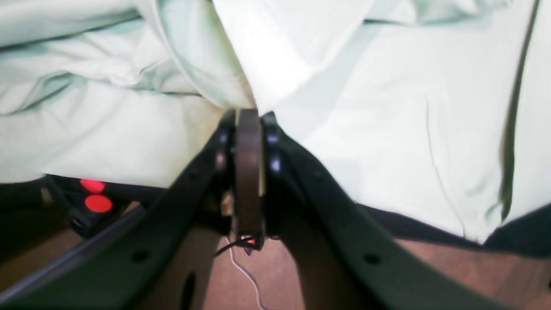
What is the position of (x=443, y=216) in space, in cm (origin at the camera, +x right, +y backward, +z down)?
(11.9, -21.7, 4.4)

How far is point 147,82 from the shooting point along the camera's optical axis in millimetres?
230

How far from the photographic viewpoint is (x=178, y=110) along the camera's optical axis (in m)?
0.235

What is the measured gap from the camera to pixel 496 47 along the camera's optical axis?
0.625 feet

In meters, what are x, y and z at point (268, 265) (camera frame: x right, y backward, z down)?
(-0.028, -1.108, 0.419)

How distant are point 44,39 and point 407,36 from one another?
0.295m

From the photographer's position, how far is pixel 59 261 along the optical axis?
293 millimetres

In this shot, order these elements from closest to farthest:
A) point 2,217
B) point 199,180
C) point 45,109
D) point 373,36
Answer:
point 199,180 → point 373,36 → point 45,109 → point 2,217

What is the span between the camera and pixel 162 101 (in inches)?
9.29

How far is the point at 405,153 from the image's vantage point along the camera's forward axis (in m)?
0.207

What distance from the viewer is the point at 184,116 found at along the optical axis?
23.4 cm

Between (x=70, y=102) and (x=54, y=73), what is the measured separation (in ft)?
0.090

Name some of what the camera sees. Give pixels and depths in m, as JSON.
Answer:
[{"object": "T-shirt", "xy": [392, 95], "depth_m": 0.194}]

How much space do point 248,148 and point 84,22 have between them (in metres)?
0.225

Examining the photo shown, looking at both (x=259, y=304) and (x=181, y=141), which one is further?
(x=259, y=304)

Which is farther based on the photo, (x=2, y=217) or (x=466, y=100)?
(x=2, y=217)

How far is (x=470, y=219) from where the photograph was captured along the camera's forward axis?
0.216 meters
